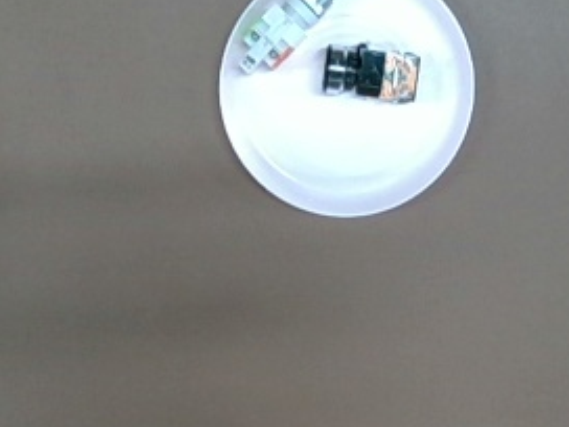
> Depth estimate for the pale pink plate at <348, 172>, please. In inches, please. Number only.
24
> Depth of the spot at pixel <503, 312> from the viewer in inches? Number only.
25
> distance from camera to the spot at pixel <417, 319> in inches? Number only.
25
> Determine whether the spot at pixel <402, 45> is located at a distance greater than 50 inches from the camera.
nope
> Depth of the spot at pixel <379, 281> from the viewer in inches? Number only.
25
